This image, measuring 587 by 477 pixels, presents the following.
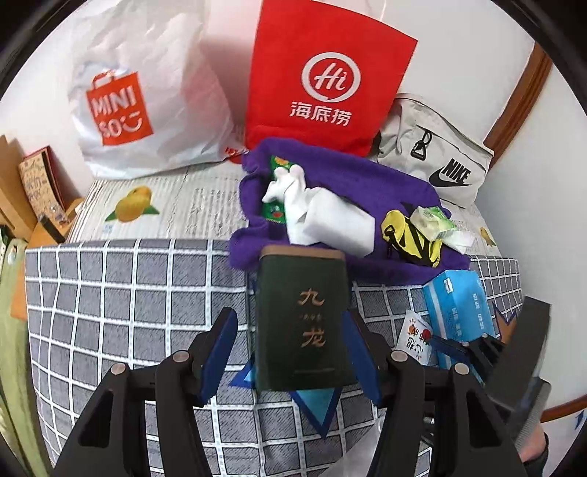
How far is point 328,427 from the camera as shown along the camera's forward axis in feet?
0.566

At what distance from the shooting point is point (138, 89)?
148 mm

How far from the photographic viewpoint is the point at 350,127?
32.1 cm

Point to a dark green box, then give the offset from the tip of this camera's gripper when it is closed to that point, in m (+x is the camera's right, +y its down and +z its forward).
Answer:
[301,316], offset (0.009, 0.012, 0.037)

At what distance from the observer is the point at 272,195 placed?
256 millimetres

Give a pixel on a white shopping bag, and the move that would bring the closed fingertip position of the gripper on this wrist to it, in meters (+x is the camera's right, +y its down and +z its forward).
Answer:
(147, 92), offset (-0.151, -0.208, 0.025)

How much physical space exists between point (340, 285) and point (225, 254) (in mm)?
123

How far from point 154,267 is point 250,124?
0.260m

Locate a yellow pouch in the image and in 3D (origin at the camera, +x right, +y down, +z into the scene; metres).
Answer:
[400, 235], at (0.149, -0.027, 0.278)

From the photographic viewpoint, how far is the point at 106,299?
0.182 m

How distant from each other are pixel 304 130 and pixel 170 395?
0.372m

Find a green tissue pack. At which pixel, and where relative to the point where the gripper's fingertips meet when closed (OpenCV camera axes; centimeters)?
[433, 220], offset (21.0, -8.5, 14.8)

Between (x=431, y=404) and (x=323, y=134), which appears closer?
(x=431, y=404)

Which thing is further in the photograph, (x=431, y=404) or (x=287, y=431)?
(x=287, y=431)

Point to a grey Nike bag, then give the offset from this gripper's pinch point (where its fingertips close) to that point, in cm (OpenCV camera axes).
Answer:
(440, 161), offset (29.9, -21.9, 21.4)

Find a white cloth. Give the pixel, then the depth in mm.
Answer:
[323,217], 230 mm

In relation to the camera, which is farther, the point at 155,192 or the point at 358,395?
the point at 155,192

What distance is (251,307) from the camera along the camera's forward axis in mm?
222

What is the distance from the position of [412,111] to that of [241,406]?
1.674 feet

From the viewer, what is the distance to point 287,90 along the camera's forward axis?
0.263m

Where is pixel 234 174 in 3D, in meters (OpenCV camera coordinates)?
(-0.082, -0.121, 0.317)

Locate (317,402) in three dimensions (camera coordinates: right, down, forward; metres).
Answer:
(0.027, 0.145, 0.187)

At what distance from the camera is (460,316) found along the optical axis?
207 millimetres
